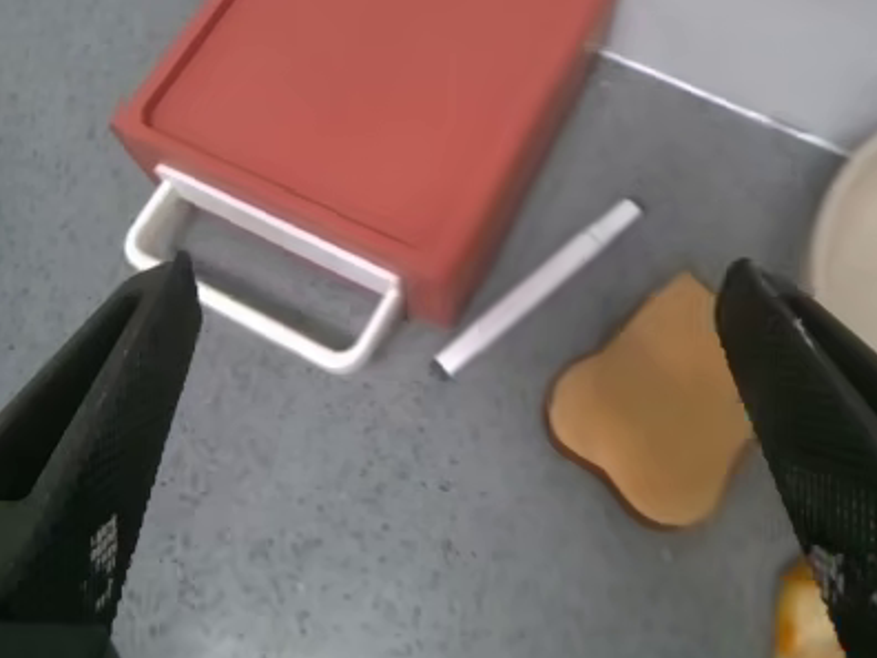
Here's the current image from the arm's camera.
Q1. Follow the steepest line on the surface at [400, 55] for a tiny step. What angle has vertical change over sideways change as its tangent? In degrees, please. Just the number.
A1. 0

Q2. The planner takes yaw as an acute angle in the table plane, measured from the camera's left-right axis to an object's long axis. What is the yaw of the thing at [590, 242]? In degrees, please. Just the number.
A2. 41

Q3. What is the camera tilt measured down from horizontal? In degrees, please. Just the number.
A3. 72

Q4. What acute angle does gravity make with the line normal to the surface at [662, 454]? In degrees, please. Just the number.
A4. 1

